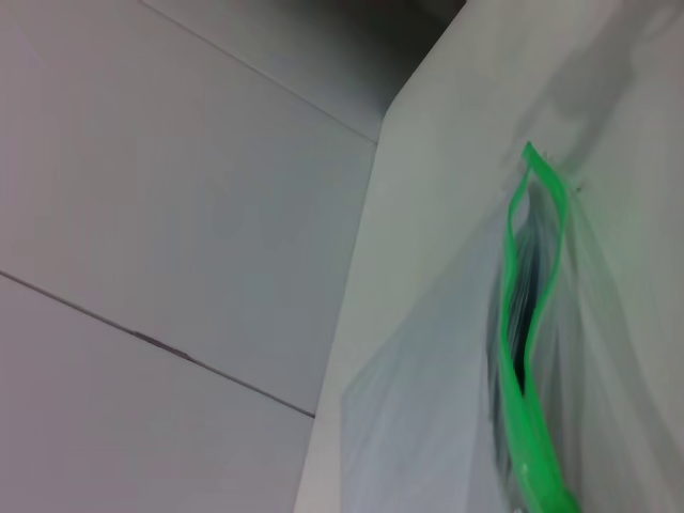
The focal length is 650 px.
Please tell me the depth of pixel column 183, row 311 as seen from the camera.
About 54 cm
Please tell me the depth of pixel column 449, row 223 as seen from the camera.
About 46 cm
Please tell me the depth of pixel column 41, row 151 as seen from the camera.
About 56 cm
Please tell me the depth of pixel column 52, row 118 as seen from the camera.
About 58 cm
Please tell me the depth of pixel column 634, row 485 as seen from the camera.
About 22 cm
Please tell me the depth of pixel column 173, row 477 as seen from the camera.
About 47 cm
